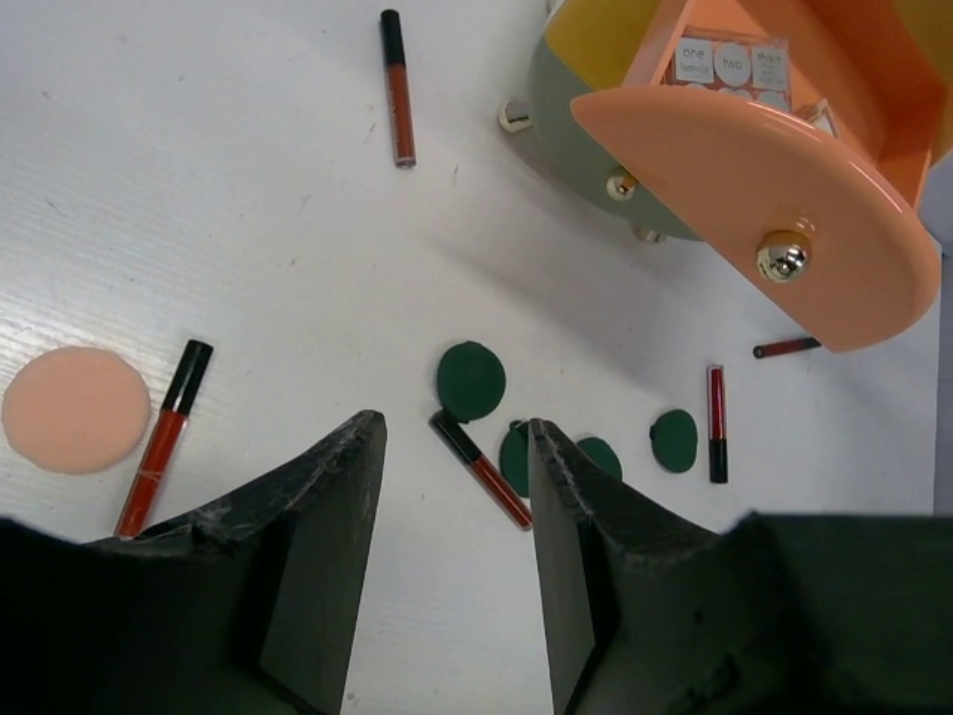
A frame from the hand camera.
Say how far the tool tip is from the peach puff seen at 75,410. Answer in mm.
221 mm
